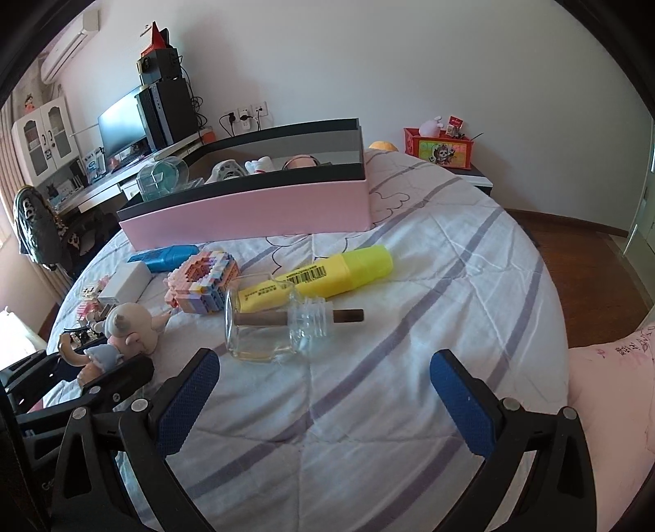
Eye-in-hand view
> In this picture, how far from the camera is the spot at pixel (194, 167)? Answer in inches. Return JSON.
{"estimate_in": 14.1}
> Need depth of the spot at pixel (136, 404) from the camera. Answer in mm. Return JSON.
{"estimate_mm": 62}
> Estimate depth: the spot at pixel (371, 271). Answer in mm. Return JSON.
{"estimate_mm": 153}
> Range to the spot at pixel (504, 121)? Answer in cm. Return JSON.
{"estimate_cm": 96.9}
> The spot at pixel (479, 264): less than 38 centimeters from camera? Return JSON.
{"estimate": true}
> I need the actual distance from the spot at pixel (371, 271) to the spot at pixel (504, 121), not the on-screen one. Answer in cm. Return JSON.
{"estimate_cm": 162.2}
